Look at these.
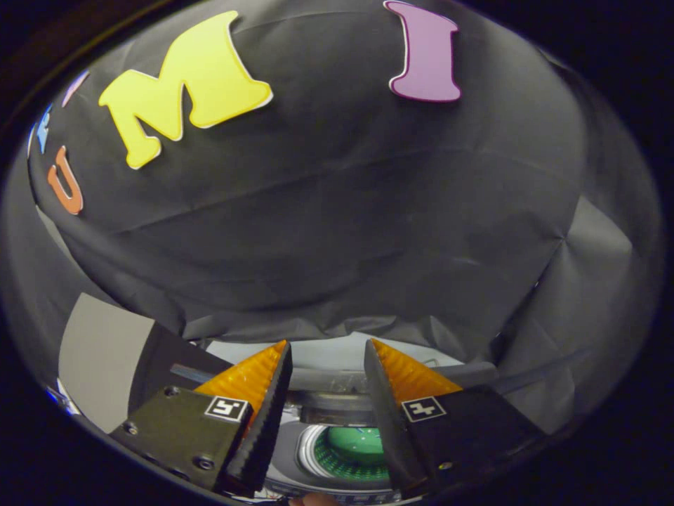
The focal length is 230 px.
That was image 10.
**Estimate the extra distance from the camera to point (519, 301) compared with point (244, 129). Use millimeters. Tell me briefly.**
Close to 170 millimetres.

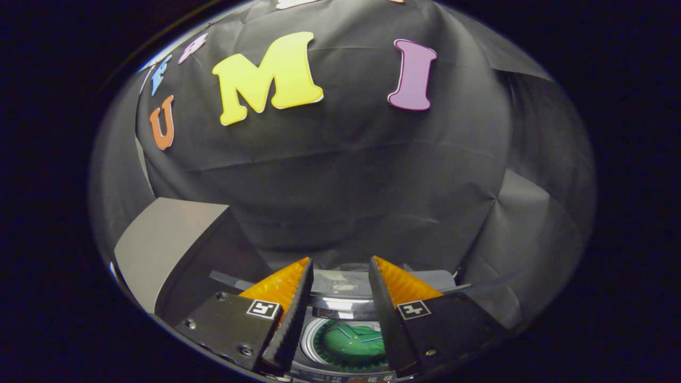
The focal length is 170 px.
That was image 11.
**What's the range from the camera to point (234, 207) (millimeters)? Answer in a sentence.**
The depth is 683 millimetres.

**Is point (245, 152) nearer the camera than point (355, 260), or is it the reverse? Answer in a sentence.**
Point (245, 152) is nearer.

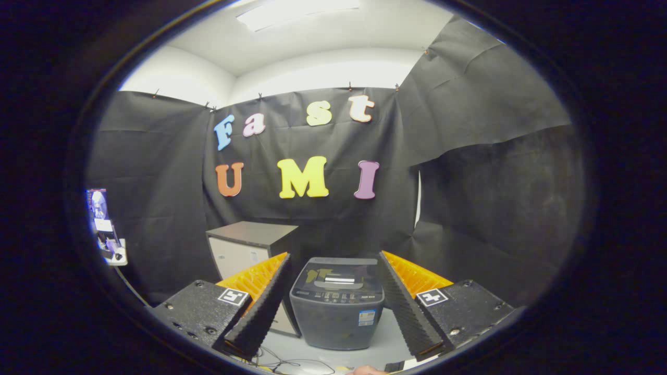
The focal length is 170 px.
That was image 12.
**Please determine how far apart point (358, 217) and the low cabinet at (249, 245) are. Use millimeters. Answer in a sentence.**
The distance is about 788 millimetres.

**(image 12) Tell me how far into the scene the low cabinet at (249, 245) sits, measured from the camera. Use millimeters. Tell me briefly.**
Roughly 559 millimetres from the viewpoint.

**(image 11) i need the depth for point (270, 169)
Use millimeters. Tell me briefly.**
551 millimetres.

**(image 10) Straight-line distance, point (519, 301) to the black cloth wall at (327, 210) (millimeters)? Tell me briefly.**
Somewhere around 599 millimetres.

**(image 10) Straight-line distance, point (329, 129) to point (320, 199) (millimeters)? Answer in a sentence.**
I'd say 173 millimetres.

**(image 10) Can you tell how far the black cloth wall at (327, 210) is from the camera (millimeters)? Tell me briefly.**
Roughly 481 millimetres.

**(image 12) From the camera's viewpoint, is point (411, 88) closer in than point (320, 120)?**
yes

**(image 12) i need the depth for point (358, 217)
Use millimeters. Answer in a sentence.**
The depth is 1172 millimetres.

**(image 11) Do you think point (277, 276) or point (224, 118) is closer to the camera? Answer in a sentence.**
It looks like point (277, 276) is nearer.

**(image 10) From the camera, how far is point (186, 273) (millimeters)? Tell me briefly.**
Roughly 653 millimetres from the viewpoint.

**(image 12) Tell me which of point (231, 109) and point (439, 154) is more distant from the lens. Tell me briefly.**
Farther: point (231, 109)

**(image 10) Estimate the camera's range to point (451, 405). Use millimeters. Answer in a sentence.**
I'd say 61 millimetres.

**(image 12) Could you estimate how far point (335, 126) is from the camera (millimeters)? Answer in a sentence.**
It's roughly 1141 millimetres from the lens.

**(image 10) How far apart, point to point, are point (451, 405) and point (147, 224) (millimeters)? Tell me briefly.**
Approximately 719 millimetres.

